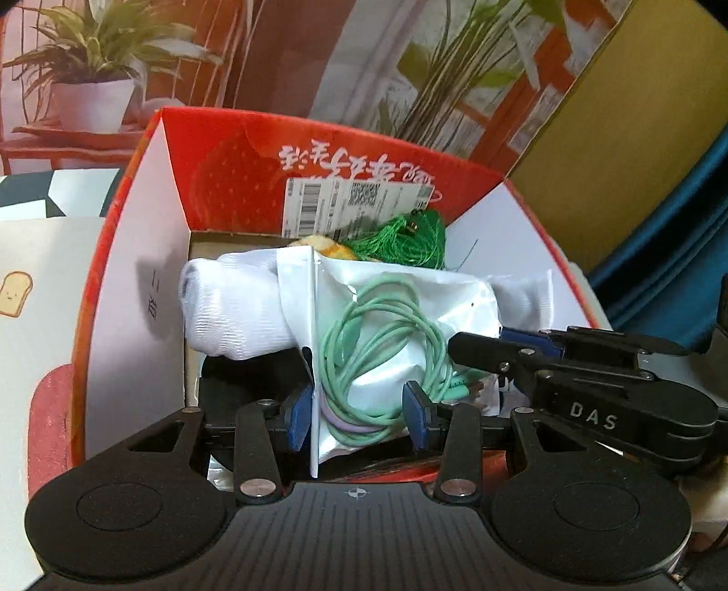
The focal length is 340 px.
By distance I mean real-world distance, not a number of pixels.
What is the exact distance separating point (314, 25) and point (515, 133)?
39.1 cm

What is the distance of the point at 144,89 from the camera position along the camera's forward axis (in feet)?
1.024

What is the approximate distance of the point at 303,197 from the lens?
278 mm

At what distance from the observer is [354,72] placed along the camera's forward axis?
0.412m

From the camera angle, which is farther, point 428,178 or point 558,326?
point 428,178

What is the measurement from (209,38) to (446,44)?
33.6 centimetres

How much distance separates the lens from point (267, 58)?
14.49 inches

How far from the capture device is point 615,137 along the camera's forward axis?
46.6cm

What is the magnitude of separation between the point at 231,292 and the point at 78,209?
0.886 ft

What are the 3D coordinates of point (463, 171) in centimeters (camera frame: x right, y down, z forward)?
(9.8, -12.7, 28.5)

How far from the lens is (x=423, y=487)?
0.062m

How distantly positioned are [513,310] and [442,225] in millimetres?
125

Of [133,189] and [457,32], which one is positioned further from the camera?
[457,32]

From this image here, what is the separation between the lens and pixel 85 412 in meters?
0.073

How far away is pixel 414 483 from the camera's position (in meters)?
0.062

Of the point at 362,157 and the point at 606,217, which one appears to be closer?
the point at 362,157

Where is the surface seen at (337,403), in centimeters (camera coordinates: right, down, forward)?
(-0.9, 4.0, 13.8)

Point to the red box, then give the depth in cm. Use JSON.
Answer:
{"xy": [136, 254], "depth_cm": 13.8}
